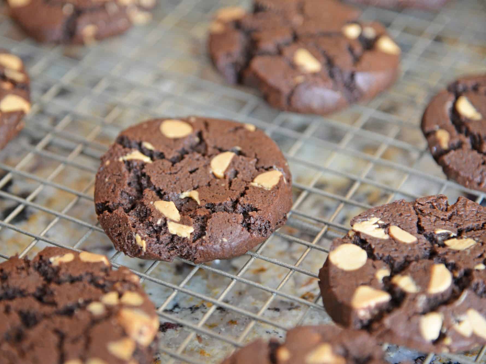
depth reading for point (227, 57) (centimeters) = 45
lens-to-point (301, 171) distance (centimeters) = 41
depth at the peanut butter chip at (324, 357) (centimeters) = 31
